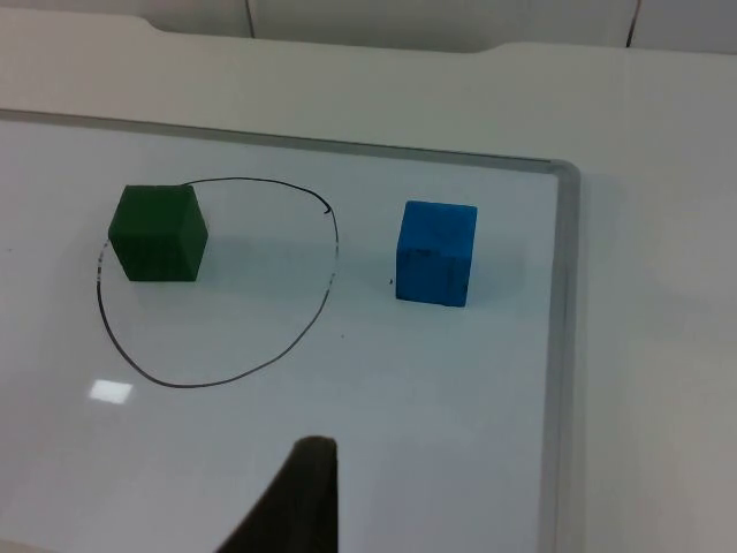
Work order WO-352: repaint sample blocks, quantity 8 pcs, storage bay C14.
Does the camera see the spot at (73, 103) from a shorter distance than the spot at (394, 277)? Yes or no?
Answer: No.
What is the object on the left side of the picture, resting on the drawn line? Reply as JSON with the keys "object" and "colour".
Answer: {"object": "cube", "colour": "green"}
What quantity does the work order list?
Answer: The work order lists a quantity of 8 pcs.
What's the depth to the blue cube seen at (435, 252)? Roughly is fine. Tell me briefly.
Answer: In camera coordinates, the blue cube seen at (435, 252) has a depth of 44 cm.
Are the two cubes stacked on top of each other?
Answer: No, they sit apart on the white board.
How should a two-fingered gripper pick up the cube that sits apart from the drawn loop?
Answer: Lower the open fingers around two opposite side faces, close them gently, and lift straight up.
